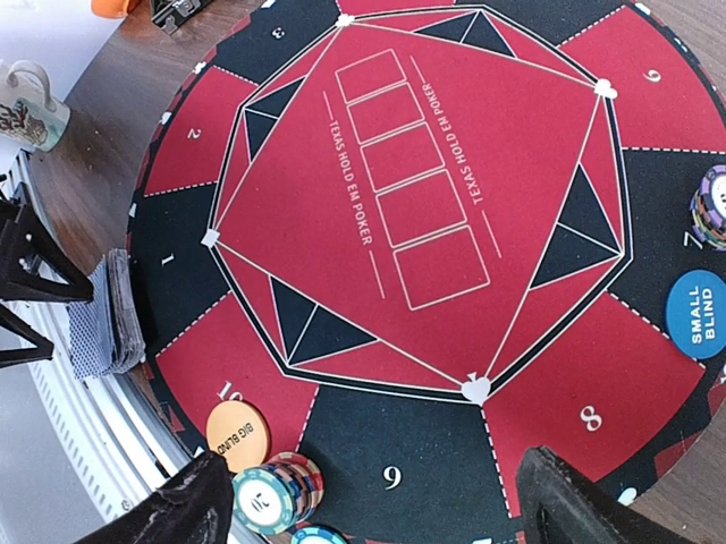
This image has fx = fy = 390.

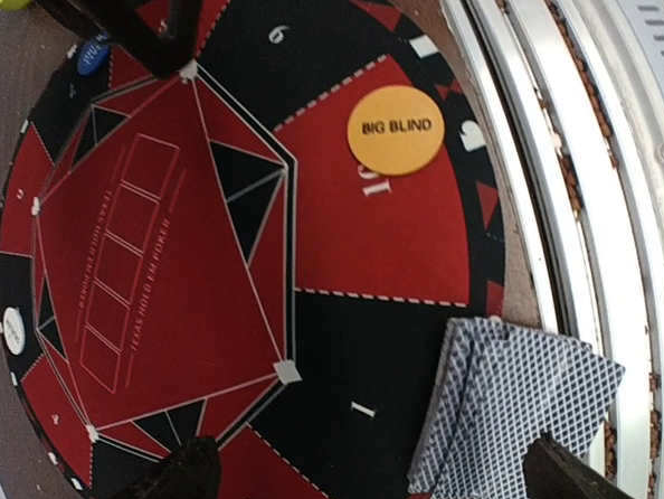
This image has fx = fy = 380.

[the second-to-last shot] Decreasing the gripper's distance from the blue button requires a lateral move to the right.
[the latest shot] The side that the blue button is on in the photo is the left.
